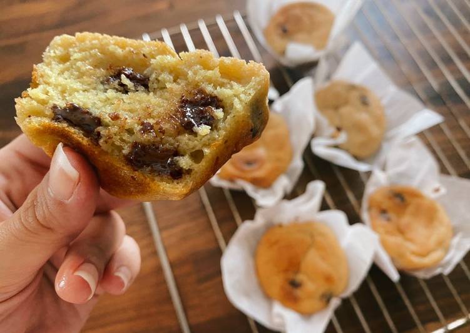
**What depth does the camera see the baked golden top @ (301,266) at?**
Roughly 33.3 centimeters.

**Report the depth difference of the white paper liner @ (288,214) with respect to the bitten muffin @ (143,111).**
Something like 14.0 centimeters.

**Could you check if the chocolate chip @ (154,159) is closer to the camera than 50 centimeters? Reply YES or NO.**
YES

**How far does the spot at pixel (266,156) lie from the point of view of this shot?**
Looks like 37.0 centimeters.

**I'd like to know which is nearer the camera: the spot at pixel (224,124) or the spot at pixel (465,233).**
The spot at pixel (224,124) is closer to the camera.

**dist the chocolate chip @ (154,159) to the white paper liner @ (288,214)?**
It's about 15.8 centimeters.

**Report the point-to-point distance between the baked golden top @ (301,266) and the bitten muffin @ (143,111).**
They're about 15.3 centimeters apart.

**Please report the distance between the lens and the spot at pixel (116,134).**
Close to 20.8 centimeters.

